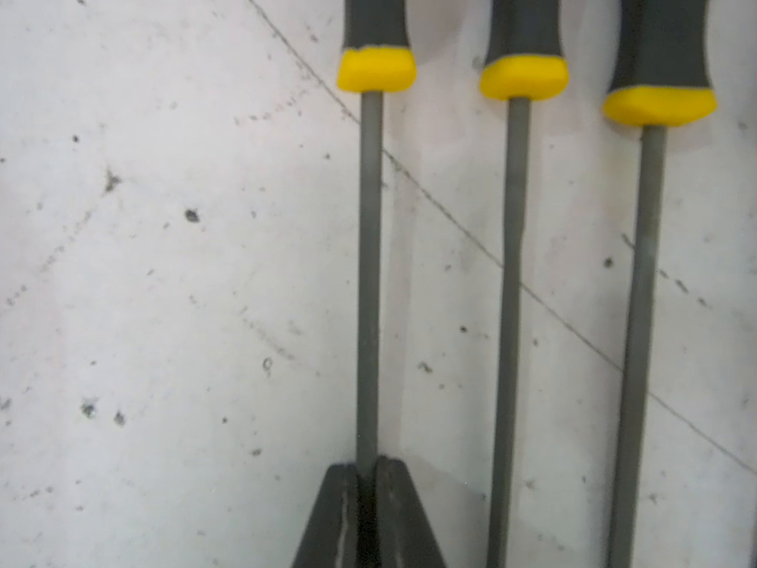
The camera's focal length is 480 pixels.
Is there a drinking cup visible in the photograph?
No, there is no drinking cup visible in the photograph.
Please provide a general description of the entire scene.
Three slender tools with grey metal shafts and dark handles ending in yellow collars lie side by side on a pale, marked surface. The dark jaws of a gripper are visible at the bottom edge, around the shaft of the leftmost tool. The surface bears scattered dark specks and a long diagonal line.
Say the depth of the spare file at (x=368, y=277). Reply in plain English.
The spare file at (x=368, y=277) has a depth from the camera of 9.3 centimeters.
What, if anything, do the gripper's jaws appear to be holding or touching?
The shaft of the leftmost tool
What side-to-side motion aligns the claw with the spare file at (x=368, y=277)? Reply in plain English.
The left/right displacement of the spare file at (x=368, y=277) relative to the tool tip is 0.1 centimeters to the right.
